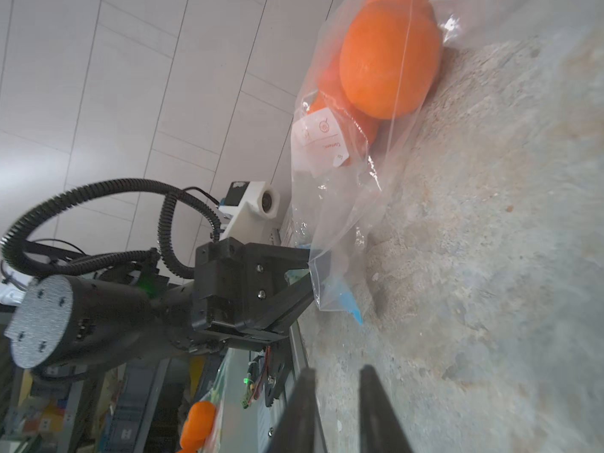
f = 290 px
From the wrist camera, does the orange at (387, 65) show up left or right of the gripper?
Right
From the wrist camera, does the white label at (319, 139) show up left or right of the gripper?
Left
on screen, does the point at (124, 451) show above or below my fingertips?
Below
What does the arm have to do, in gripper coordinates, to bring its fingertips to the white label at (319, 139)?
Left 21 millimeters, up 24 millimeters, forward 196 millimeters
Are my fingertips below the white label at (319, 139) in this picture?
Yes
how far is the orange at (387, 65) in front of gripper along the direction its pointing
~174 millimeters
